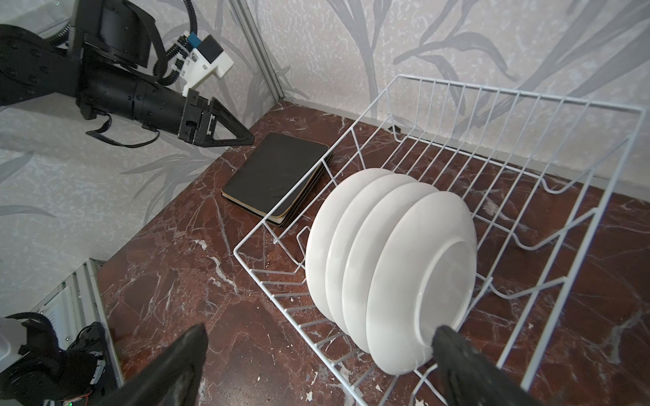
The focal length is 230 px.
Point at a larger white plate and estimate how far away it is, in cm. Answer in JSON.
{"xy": [377, 226], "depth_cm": 22.4}
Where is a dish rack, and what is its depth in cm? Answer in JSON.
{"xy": [513, 147], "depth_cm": 43.0}
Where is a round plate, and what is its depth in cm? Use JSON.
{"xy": [425, 271], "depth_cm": 21.6}
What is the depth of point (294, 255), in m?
0.443
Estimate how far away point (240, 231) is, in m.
0.518
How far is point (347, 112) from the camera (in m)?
0.648
